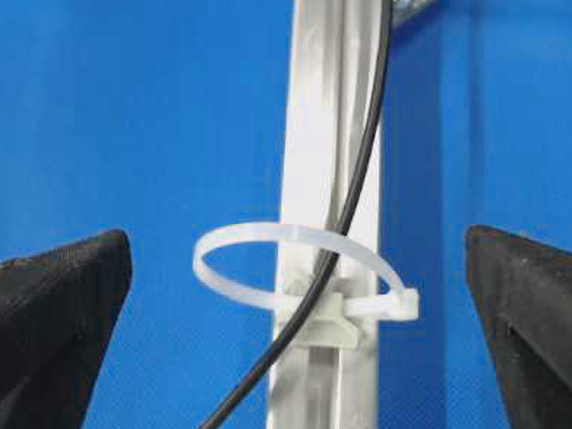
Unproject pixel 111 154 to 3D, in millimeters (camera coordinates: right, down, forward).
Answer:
(-57, -20, 313)

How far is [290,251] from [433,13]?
12.0 cm

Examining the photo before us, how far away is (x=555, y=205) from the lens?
305 mm

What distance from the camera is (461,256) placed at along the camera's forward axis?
29.7 centimetres

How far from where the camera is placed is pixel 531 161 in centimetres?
31.2

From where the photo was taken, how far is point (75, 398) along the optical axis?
133 millimetres

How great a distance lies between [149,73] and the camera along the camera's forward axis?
32.8cm

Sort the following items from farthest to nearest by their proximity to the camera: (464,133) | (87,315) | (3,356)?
(464,133) → (87,315) → (3,356)

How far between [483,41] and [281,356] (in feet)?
0.48

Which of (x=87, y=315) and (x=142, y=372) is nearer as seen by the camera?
(x=87, y=315)

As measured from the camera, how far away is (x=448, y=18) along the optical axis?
1.102ft

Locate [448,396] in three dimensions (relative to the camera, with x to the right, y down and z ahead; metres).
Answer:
(0.047, 0.053, 0.277)

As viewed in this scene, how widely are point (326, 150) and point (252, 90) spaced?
0.05 metres

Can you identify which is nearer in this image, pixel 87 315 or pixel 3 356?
pixel 3 356

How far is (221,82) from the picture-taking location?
326mm

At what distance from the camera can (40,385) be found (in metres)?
0.13

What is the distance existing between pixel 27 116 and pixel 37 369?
8.40 inches

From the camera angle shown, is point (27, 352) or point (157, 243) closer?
point (27, 352)

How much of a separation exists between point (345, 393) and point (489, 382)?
0.05 m

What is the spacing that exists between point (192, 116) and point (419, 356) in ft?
0.36

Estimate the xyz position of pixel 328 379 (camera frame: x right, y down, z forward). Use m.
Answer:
(0.011, 0.044, 0.253)

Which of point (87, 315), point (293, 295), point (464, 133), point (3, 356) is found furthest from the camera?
point (464, 133)

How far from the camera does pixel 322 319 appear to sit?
250 mm
